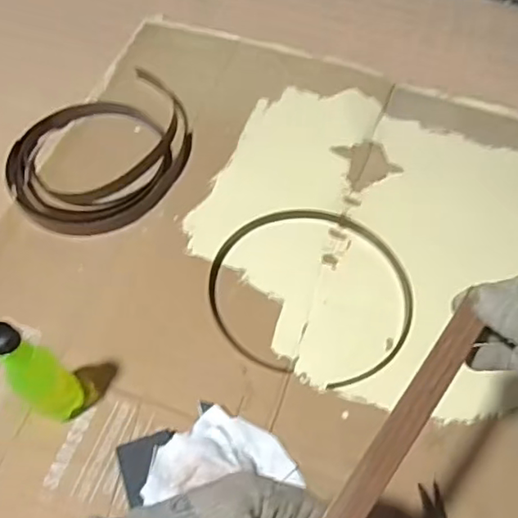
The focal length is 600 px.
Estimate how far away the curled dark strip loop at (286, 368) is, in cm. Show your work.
Endpoints: (208, 299), (413, 299)
Actual size ~ 28.3 cm
Size in pixels = 413 - 208 = 205 px
Distance from the camera = focal length * actual size / size in pixels = 600 * 28.3 / 205 = 82.8 cm
